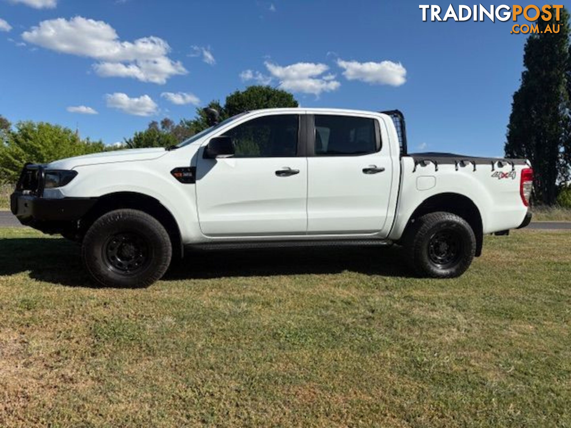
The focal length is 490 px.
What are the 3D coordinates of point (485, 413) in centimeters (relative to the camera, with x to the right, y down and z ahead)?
(107, 106, 259)

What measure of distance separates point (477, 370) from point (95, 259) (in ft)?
11.3

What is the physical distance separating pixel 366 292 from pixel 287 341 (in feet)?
5.22

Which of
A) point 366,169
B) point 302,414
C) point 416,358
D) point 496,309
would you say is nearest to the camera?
point 302,414

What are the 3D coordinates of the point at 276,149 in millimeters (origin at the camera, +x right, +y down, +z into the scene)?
(-97, -674, 5109)

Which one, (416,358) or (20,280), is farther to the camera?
(20,280)

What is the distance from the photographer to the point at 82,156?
4992mm

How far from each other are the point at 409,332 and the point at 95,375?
2.25 m

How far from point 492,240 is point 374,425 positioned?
685 centimetres

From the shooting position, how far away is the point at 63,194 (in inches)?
181

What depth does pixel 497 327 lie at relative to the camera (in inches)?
154

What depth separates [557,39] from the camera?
1107 inches

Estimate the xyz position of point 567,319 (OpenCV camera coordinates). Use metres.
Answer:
(2.41, 0.90, 4.16)

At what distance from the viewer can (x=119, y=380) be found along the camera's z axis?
2.84 meters

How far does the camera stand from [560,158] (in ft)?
96.3

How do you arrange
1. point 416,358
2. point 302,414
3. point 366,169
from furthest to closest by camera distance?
point 366,169 > point 416,358 > point 302,414

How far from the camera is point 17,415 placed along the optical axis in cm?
244

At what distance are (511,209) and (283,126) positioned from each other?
2832 mm

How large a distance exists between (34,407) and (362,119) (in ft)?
13.7

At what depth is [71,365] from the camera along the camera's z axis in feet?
9.91

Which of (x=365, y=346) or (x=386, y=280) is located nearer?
(x=365, y=346)

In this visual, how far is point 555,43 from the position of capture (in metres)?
28.2
